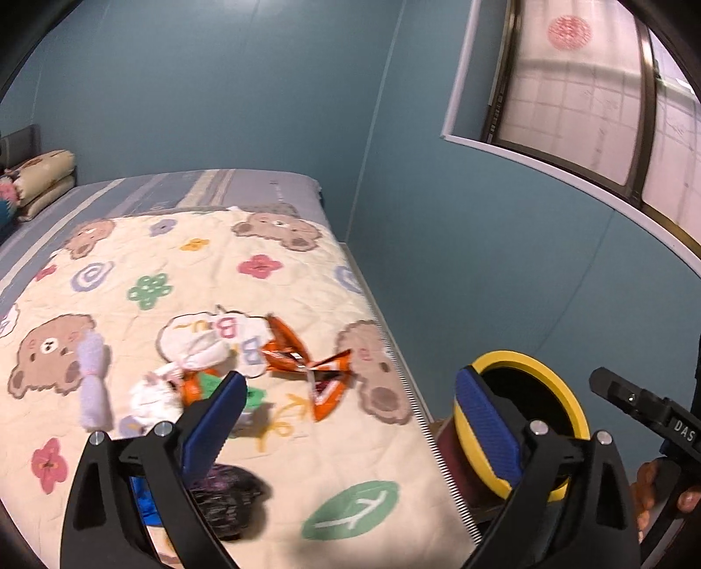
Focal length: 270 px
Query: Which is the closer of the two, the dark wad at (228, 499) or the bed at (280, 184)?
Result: dark wad
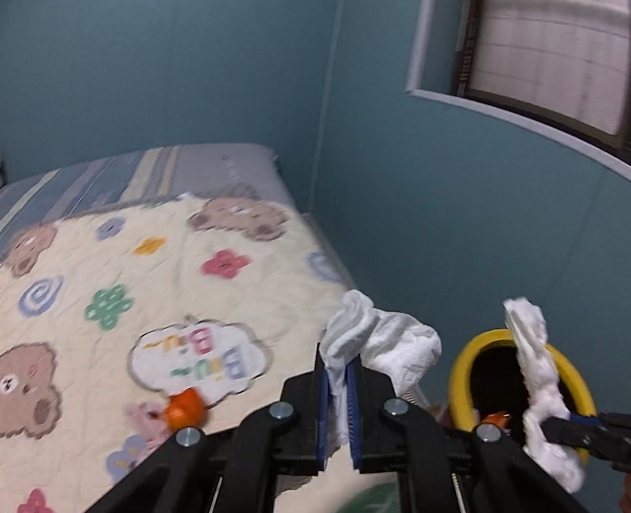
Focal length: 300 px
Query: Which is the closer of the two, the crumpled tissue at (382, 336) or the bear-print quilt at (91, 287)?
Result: crumpled tissue
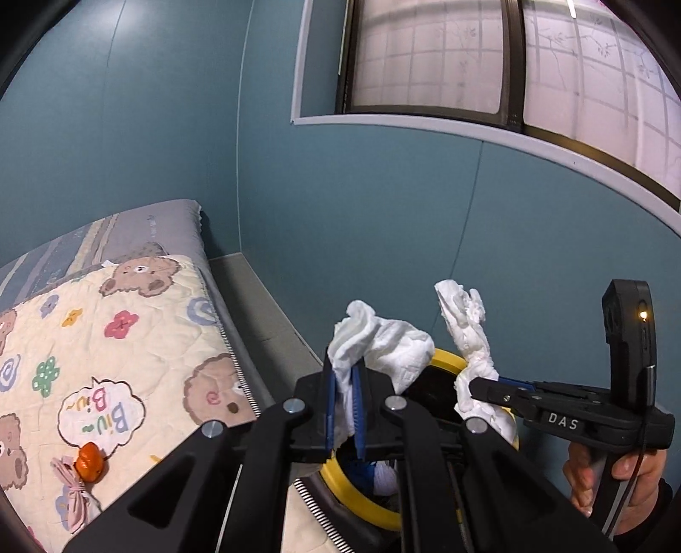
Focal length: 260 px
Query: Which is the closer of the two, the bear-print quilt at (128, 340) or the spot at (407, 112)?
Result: bear-print quilt at (128, 340)
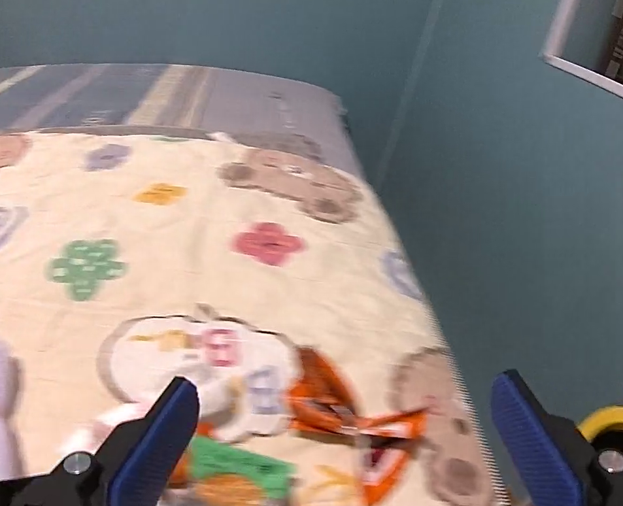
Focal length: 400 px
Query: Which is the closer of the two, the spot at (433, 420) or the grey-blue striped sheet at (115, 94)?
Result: spot at (433, 420)
